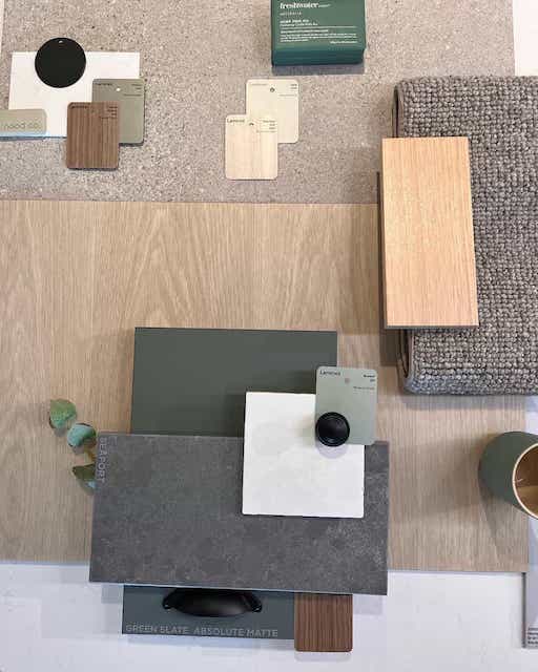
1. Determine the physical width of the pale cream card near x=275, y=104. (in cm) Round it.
about 6 cm
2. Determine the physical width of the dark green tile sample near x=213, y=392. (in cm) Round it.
about 19 cm
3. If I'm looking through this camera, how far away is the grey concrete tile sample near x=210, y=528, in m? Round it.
about 0.81 m
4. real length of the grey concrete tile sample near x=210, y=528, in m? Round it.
about 0.28 m
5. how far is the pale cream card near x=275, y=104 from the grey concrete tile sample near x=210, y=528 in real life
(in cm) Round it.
about 47 cm
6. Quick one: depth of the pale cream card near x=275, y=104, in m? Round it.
about 0.95 m
